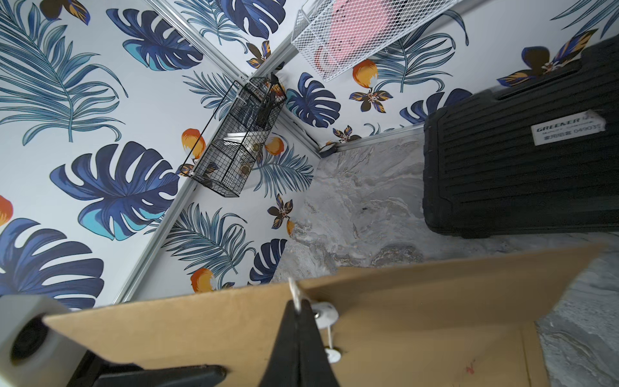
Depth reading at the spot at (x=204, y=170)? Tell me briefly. Approximately 0.682 metres.
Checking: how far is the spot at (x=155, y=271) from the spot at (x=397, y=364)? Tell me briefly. It's about 0.671 metres.
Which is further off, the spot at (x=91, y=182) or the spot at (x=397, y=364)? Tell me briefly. The spot at (x=91, y=182) is the more distant one.
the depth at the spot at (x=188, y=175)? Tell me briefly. It's 0.658 metres away.
